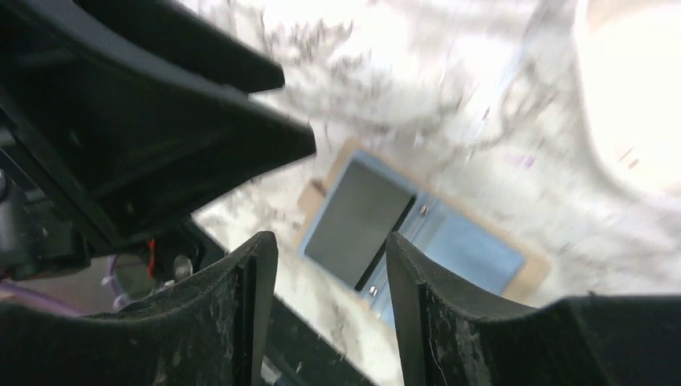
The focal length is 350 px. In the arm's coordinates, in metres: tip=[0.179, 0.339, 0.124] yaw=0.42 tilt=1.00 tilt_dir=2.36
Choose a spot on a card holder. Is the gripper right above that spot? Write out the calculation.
Card holder: pixel (418, 229)
Going straight down, the gripper lands at: (408, 225)
Error right in the image ≈ 0.006 m
Error up in the image ≈ -0.003 m
Image right, in the arm's axes = (cos(yaw), sin(yaw)) = (cos(0.42), sin(0.42)) = (0.913, 0.408)
Image up, in the arm's axes = (-sin(yaw), cos(yaw)) = (-0.408, 0.913)
Move = error right * image right + error up * image up = 0.006 * (0.913, 0.408) + (-0.003) * (-0.408, 0.913) = (0.007, 0.000) m
New position = tip + move = (0.179, 0.339) + (0.007, 0.000) = (0.186, 0.339) m
Length of the move = sqrt(0.007^2 + 0.000^2) = 0.007 m
Lined up (within 0.02 m)? 0.007 < 0.02, so yes
